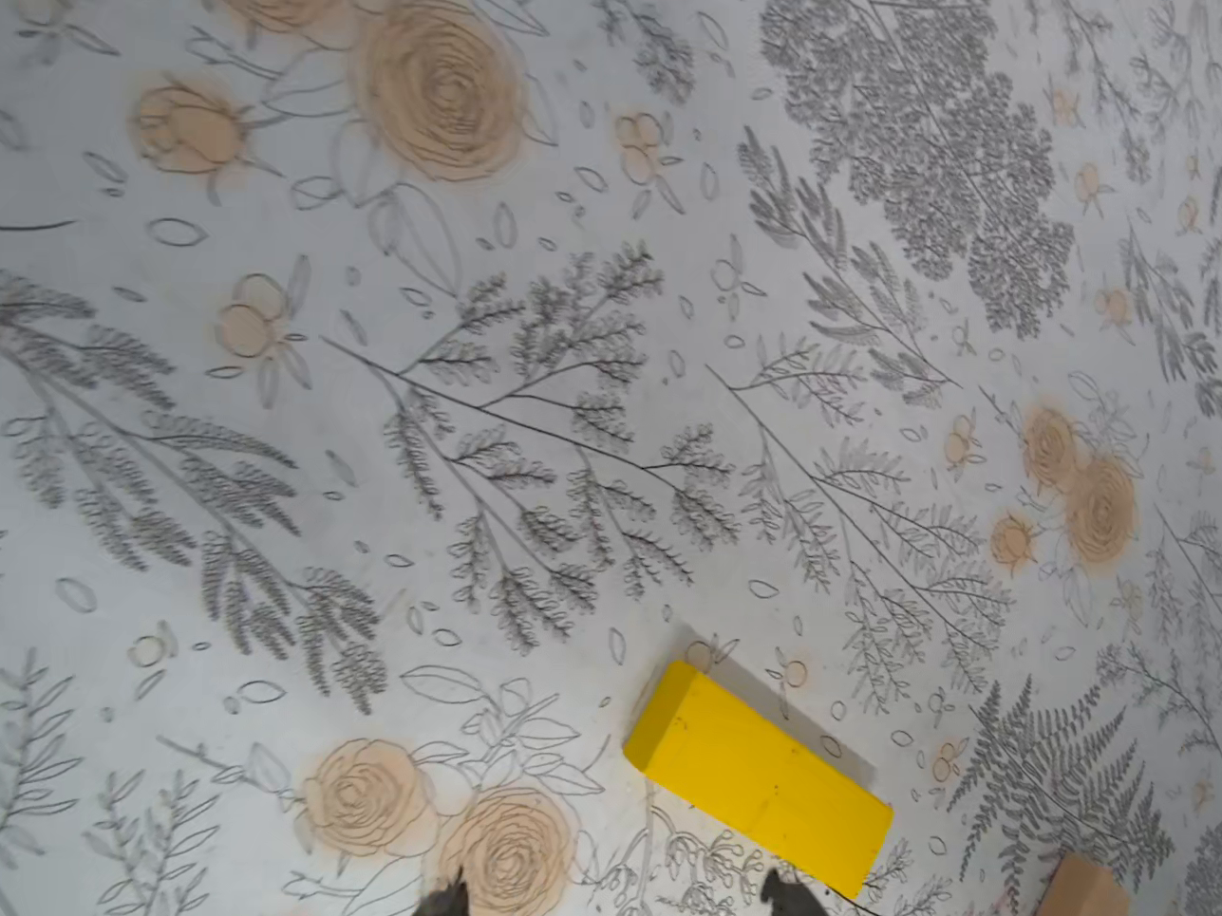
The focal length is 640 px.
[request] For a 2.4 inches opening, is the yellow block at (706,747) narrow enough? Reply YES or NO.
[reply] YES
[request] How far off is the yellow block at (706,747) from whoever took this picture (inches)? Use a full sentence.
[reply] The estimated depth of the yellow block at (706,747) from the camera is 6.9 inches.
